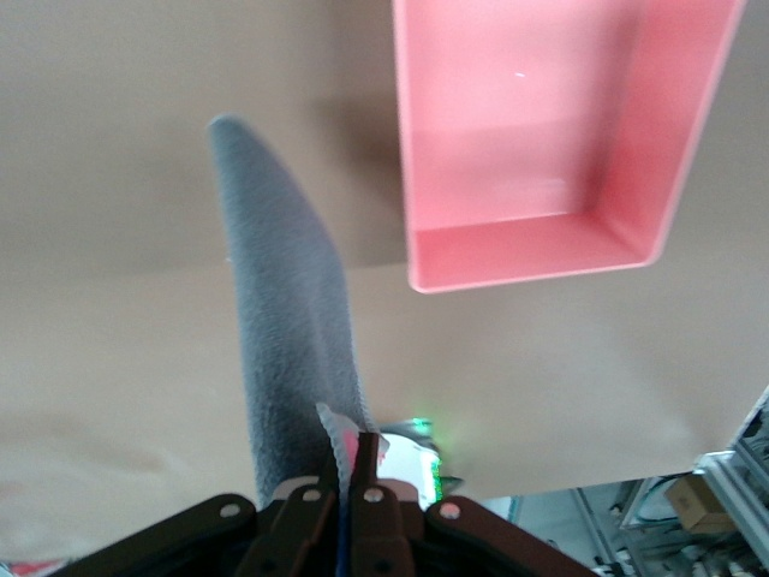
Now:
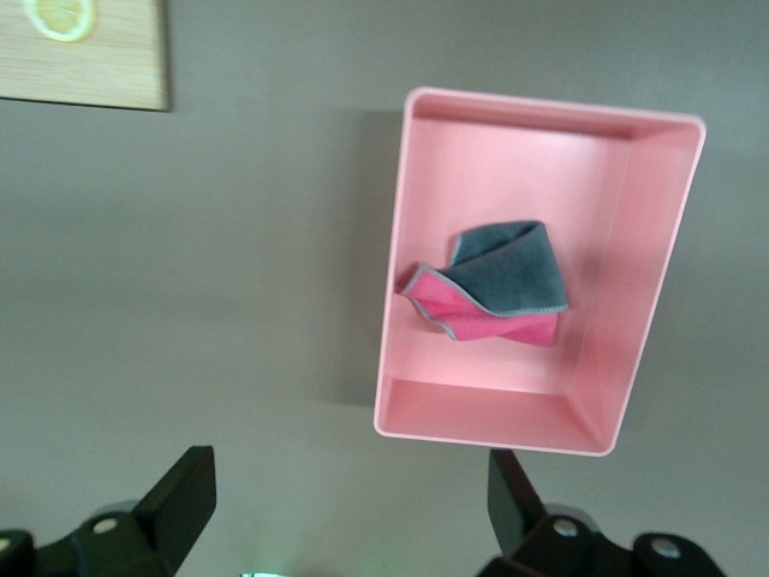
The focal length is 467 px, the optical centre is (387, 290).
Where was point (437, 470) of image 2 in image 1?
[472, 309]
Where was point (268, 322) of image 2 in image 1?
hidden
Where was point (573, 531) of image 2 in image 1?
on the gripper
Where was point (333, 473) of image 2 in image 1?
[371, 334]
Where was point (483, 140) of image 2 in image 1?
out of view
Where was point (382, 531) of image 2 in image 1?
[428, 373]
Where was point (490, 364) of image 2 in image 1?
[514, 195]
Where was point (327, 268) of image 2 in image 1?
[319, 126]
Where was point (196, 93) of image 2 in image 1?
out of view
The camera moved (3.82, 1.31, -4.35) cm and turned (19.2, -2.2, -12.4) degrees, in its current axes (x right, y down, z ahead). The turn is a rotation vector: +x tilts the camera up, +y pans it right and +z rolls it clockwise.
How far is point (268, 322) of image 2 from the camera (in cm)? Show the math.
In image 1: hidden, so can't triangulate
Estimated depth ≈ 54.0 cm
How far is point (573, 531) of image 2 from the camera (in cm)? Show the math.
In image 1: it moves with the camera, so can't triangulate
Estimated depth ≈ 10.2 cm
